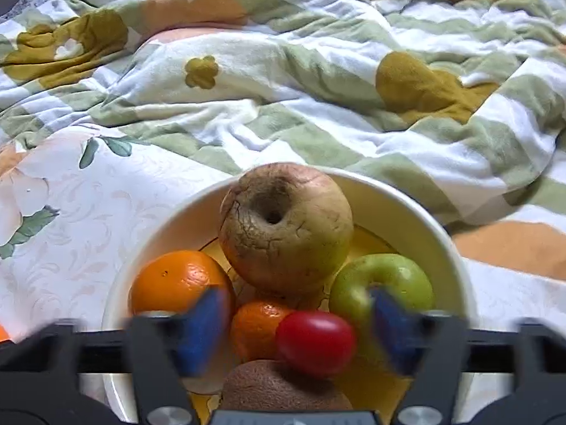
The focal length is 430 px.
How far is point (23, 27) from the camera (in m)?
0.842
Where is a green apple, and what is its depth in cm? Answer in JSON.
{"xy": [396, 274], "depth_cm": 19.2}
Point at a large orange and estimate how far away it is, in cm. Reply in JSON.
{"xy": [171, 281], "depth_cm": 20.7}
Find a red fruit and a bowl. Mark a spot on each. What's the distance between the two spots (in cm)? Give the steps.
Red fruit: pixel (317, 343), depth ≈ 17.6 cm
Bowl: pixel (390, 222), depth ≈ 24.7 cm
Offset in the image plane ≈ 6.7 cm
Depth offset = 24.7 − 17.6 = 7.1 cm
Total distance = √(offset in the image plane² + depth offset²) = √(6.7² + 7.1²) = 9.8 cm
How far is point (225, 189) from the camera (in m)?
0.267
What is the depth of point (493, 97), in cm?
52.7
